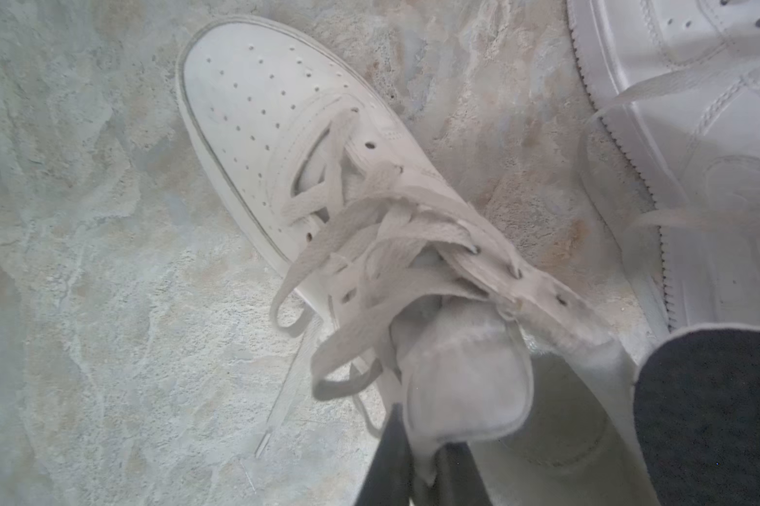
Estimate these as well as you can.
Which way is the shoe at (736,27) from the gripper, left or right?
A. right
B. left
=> A
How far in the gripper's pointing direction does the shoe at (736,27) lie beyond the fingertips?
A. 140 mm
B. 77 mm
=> B
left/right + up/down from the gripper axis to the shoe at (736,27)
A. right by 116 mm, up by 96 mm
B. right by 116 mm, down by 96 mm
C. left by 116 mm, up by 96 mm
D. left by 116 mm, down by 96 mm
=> A
